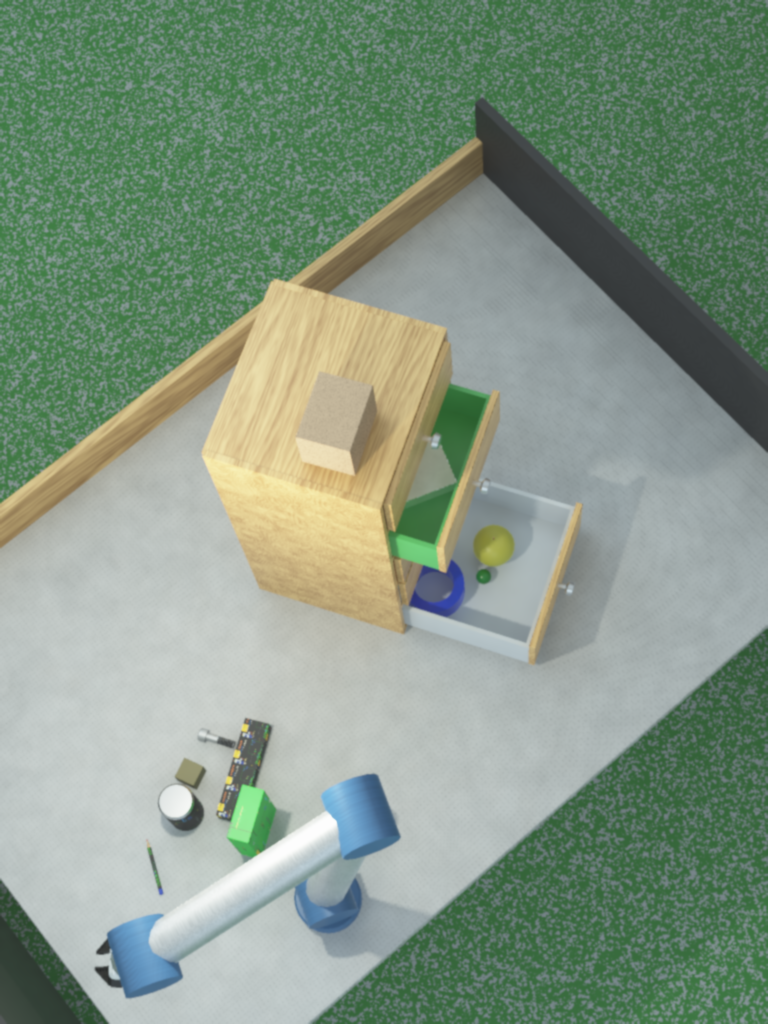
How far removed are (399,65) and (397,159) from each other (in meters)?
0.28

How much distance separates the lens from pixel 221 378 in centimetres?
362.1

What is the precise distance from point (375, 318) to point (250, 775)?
0.93 m

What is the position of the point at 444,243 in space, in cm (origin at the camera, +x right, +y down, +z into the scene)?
(12.5, -55.5, 369.4)

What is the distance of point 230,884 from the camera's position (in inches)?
106.07

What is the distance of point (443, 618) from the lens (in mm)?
3301

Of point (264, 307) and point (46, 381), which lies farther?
point (46, 381)

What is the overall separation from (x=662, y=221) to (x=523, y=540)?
4.337 ft

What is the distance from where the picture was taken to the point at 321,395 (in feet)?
8.95

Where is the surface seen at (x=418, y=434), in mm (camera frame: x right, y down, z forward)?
(55, -123, 2832)

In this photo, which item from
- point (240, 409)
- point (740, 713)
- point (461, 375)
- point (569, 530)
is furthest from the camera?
point (740, 713)

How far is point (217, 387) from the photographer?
3615 mm

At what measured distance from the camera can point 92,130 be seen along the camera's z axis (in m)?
4.63

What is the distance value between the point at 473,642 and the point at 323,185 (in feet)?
5.30

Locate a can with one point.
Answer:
(181, 807)

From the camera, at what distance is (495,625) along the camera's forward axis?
3.39 metres

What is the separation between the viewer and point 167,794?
3210mm

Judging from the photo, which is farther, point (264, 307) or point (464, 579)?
point (464, 579)
